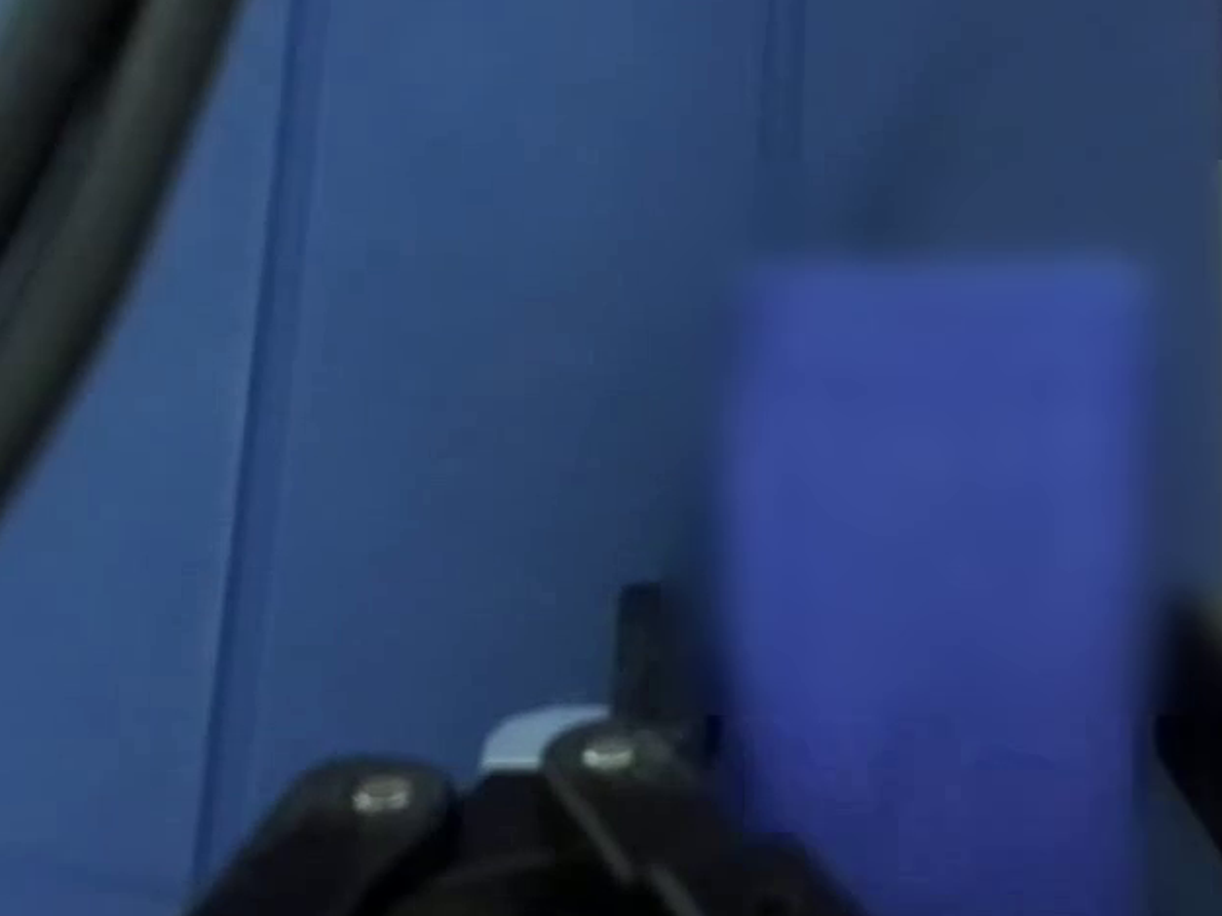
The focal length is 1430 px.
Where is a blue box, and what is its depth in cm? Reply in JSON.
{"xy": [944, 620], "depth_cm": 15.6}
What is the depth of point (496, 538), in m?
0.208
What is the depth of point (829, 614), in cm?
15.7
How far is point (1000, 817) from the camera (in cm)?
15.4
